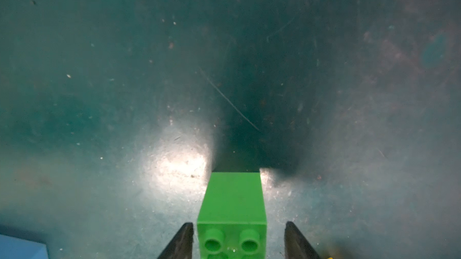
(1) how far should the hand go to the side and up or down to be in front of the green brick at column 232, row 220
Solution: 1 millimeter to the left; 21 millimeters up
